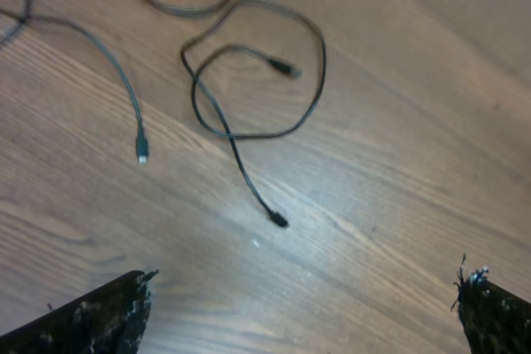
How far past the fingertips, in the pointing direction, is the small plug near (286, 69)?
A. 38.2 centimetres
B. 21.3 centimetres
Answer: A
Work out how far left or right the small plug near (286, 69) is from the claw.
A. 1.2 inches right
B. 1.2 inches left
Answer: B
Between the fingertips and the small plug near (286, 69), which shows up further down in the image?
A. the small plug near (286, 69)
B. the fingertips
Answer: B
